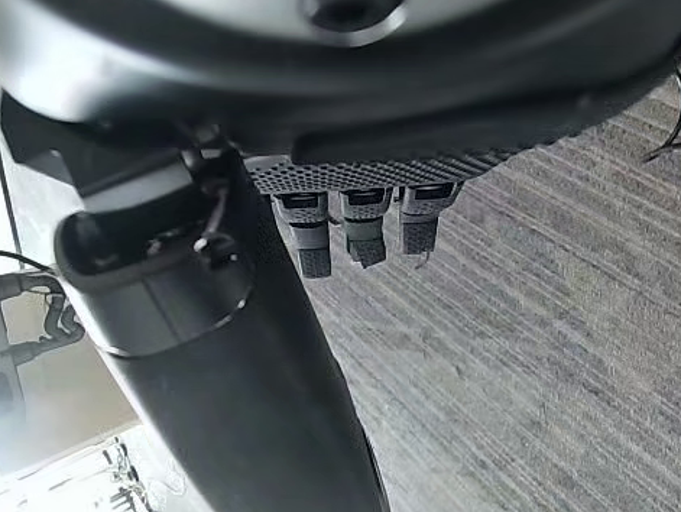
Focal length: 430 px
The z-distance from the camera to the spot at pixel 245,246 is 0.06 m.
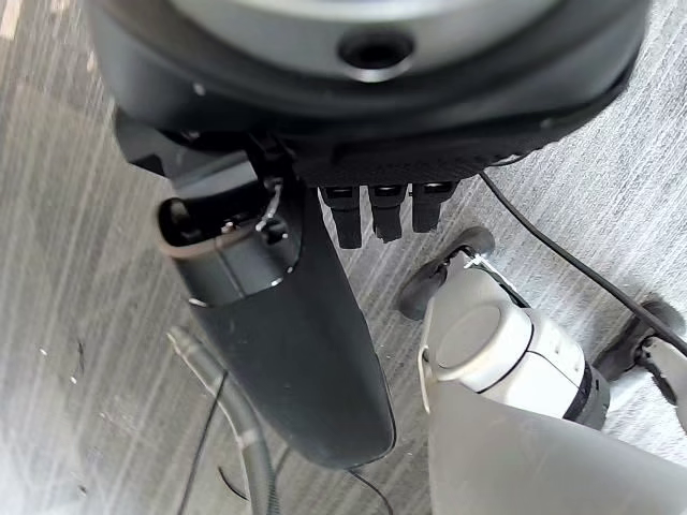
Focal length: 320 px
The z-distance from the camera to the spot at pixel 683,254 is 0.48 m.
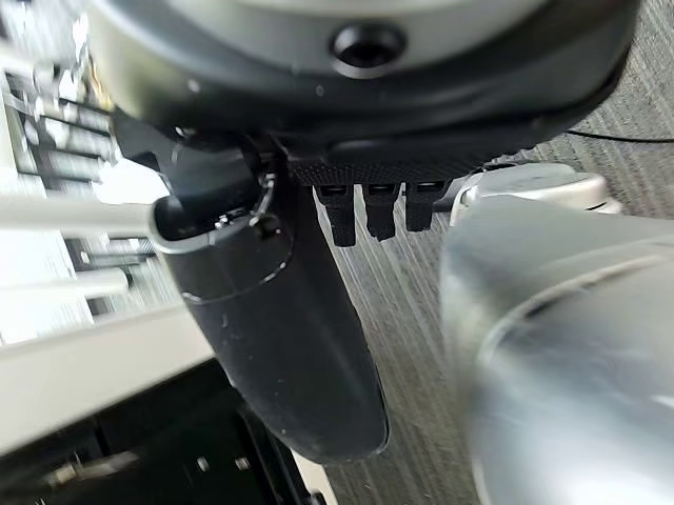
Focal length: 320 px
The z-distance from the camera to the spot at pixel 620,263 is 0.13 m.
